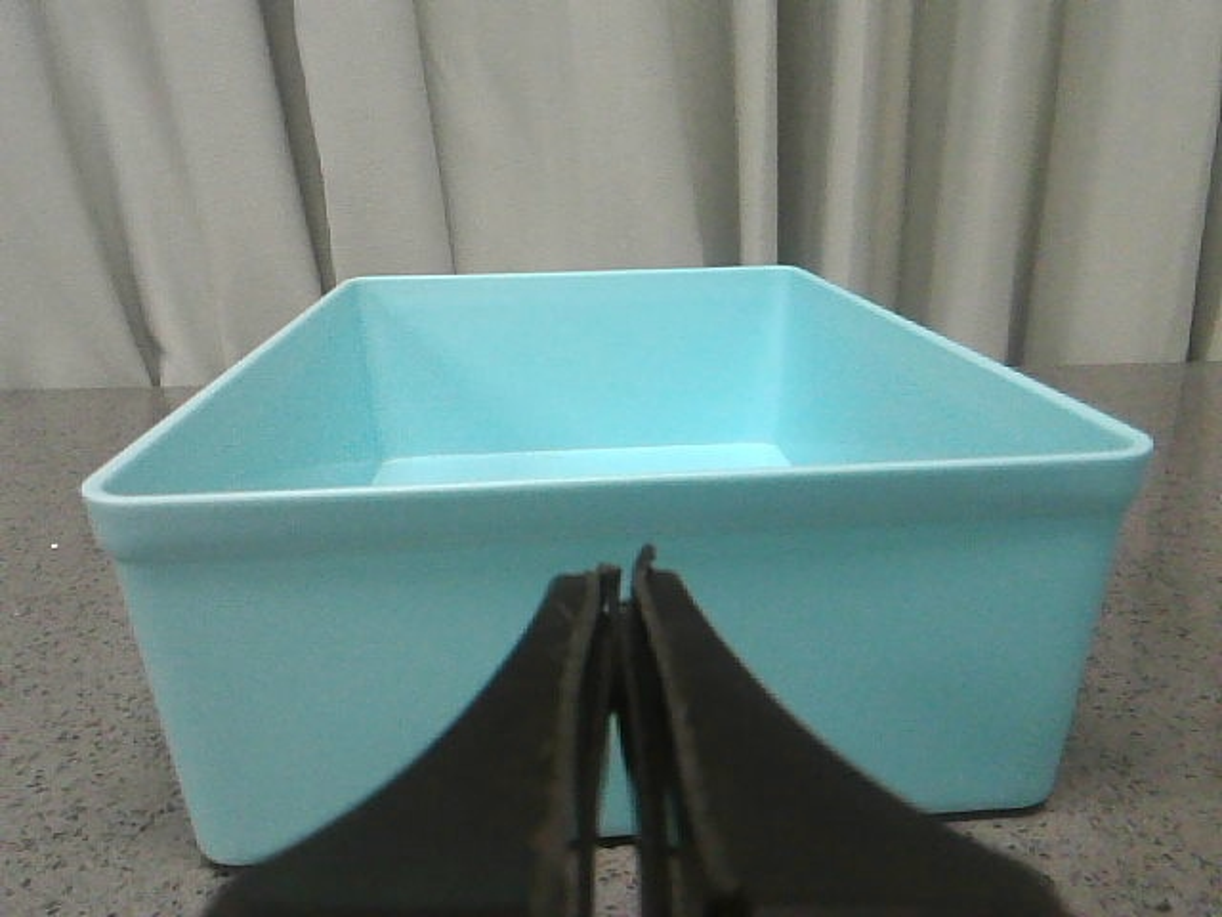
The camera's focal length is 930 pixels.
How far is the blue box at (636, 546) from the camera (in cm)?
20.3
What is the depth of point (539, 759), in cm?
7.4
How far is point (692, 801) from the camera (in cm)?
6.9
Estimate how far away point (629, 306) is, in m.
0.499
